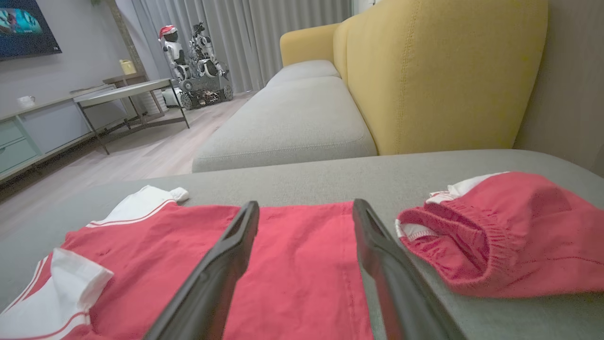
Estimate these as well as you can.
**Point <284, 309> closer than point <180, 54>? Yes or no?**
yes

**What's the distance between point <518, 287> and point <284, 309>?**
~19.5 centimetres

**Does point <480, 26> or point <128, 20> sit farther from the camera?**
point <128, 20>

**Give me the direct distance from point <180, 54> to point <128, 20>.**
~70.9 centimetres

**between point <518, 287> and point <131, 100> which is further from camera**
point <131, 100>

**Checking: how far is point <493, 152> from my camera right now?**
~43.1 centimetres

